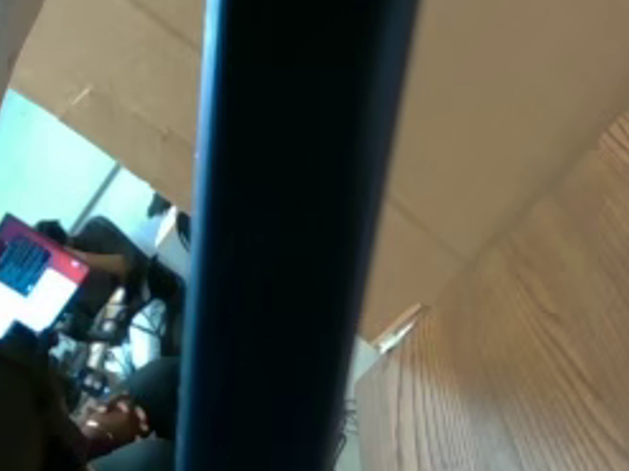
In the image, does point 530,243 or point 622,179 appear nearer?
point 622,179

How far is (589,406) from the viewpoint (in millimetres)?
615

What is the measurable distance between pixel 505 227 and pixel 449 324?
11.9 cm

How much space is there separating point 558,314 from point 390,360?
9.64 inches

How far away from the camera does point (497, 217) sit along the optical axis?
0.874 m

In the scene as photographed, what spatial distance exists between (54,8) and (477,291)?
495 mm

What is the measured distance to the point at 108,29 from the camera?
0.758m

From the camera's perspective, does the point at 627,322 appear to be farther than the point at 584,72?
No

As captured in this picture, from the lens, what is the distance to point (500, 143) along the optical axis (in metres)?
0.841

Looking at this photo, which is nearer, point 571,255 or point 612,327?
point 612,327

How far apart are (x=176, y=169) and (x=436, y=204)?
26.7 cm

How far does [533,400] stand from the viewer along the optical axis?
672 mm

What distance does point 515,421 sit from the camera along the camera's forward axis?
0.676 m

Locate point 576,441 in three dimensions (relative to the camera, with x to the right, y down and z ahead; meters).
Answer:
(0.190, 0.150, 0.604)

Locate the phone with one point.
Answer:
[286,207]

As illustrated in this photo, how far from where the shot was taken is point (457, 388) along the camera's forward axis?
0.777 meters

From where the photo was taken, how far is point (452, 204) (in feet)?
2.829

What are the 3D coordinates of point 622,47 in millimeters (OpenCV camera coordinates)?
(292, -178, 813)
